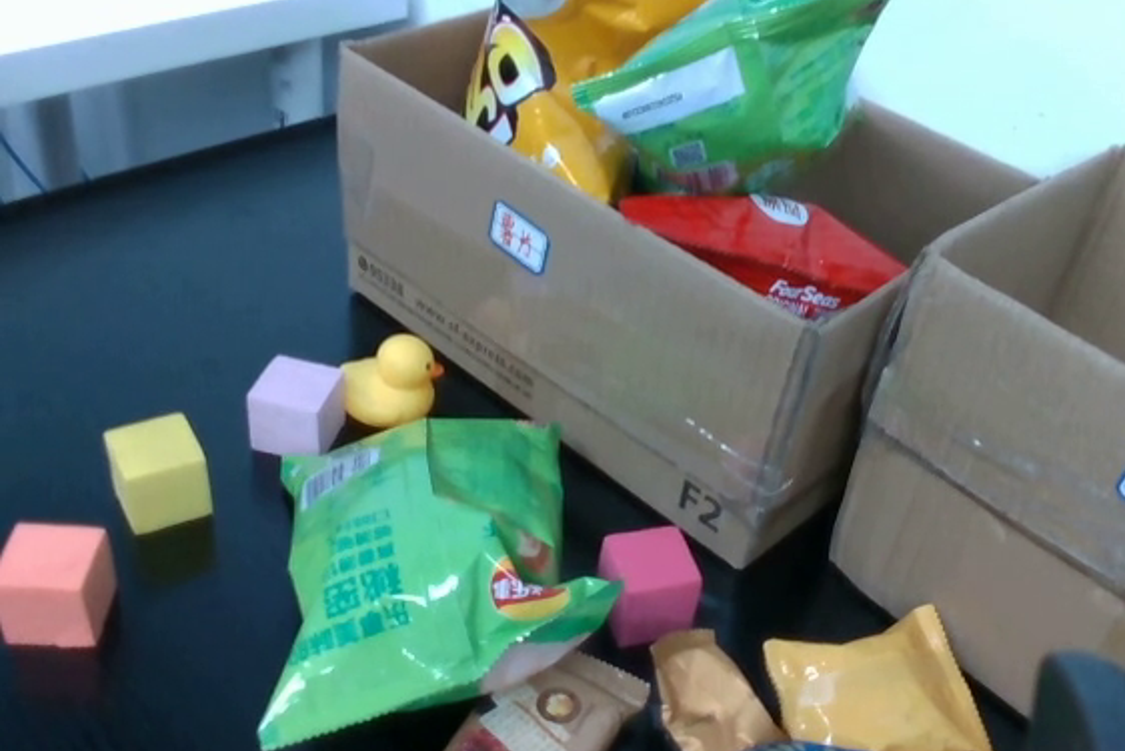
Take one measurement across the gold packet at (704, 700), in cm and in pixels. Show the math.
Real size ~ 3.9 cm
Endpoints: (666, 728), (741, 675)
Size in pixels = sqrt((741 - 666)**2 + (728 - 675)**2) = 92 px
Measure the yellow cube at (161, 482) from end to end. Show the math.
Real size ~ 4.9 cm
Endpoints: (146, 422), (172, 525)
Size in pixels = sqrt((172 - 146)**2 + (525 - 422)**2) = 106 px
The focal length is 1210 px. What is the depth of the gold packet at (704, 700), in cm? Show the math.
Distance = focal length * real size / size in pixels = 1210 * 3.9 / 92 = 51.3 cm
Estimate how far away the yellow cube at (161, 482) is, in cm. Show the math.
Distance = focal length * real size / size in pixels = 1210 * 4.9 / 106 = 55.9 cm
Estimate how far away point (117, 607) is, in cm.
52.4
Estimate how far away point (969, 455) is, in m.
0.507
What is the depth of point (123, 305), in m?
0.675
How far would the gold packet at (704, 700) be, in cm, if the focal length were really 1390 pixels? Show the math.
Distance = focal length * real size / size in pixels = 1390 * 3.9 / 92 = 58.9 cm
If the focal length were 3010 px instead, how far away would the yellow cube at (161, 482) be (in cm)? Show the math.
Distance = focal length * real size / size in pixels = 3010 * 4.9 / 106 = 139.1 cm
